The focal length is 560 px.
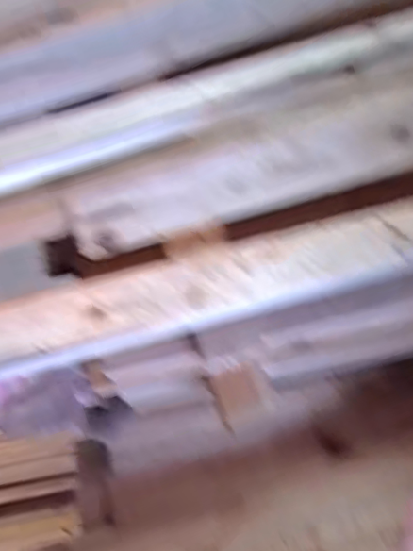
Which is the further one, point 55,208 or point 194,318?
point 55,208

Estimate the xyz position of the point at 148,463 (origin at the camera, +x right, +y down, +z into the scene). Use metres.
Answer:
(-0.049, 0.159, 0.457)

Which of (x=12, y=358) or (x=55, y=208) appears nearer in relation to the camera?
(x=12, y=358)

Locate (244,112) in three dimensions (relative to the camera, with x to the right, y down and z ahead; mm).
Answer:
(29, -113, 421)

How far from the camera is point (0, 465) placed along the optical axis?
1.26m

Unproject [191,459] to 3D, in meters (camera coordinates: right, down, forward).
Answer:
(-0.012, 0.154, 0.455)

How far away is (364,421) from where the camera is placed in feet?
1.55

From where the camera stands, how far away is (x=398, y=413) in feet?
1.55

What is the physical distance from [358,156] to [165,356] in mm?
195

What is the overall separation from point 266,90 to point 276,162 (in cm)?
6.5

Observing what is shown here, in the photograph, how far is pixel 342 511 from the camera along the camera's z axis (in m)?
0.42

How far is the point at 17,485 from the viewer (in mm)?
1246

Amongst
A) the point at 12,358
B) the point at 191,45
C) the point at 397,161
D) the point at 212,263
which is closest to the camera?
the point at 12,358

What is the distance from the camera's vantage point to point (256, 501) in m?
0.44

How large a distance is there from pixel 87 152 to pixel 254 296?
0.15 m

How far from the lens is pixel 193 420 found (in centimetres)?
46.7

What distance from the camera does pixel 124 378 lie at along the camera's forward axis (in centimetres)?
39.2

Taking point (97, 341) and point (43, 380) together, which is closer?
point (97, 341)

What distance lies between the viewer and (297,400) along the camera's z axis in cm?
47.6

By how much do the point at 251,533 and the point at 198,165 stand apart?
283mm

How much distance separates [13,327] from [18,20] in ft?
0.88

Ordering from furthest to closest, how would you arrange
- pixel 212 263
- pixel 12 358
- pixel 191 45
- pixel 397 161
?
pixel 191 45
pixel 397 161
pixel 212 263
pixel 12 358

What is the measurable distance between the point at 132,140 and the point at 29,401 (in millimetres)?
203
